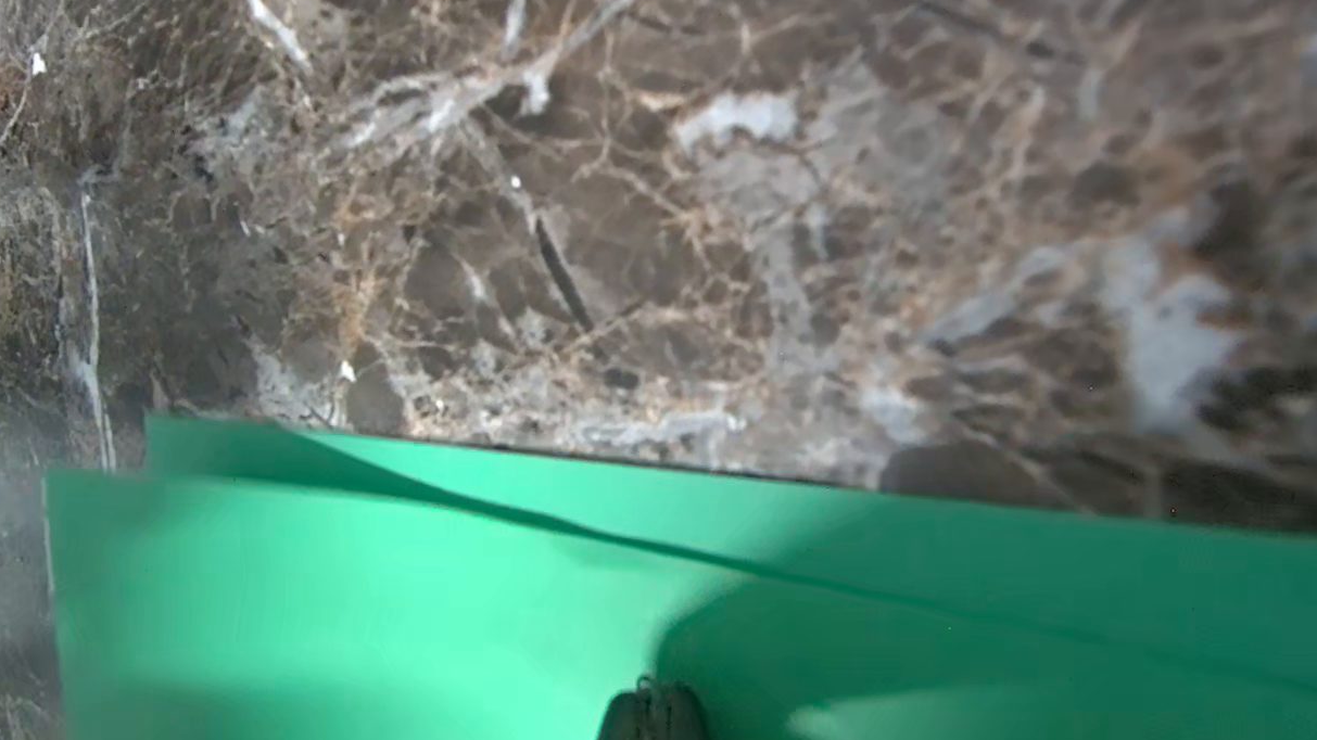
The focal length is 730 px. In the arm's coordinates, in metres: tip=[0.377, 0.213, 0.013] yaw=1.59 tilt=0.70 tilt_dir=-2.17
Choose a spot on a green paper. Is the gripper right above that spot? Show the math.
Green paper: at (349, 668)
Spot straight below the gripper: (662, 705)
Error right in the image ~ -0.069 m
Error up in the image ~ -0.017 m (as if seen from straight overhead; perspective puts the point's pixel above the landing spot)
Image right, in the arm's axes = (cos(yaw), sin(yaw)) = (cos(1.59), sin(1.59)) = (-0.019, 1.000)
Image up, in the arm's axes = (-sin(yaw), cos(yaw)) = (-1.000, -0.019)
Move = error right * image right + error up * image up = -0.069 * (-0.019, 1.000) + (-0.017) * (-1.000, -0.019) = (0.018, -0.069) m
Goal = tip + move = (0.377, 0.213) + (0.018, -0.069) = (0.395, 0.144) m
Distance to move = sqrt(0.018**2 + (-0.069)**2) = 0.071 m
Lined up (within 0.02 m)? 0.071 >= 0.02, so no
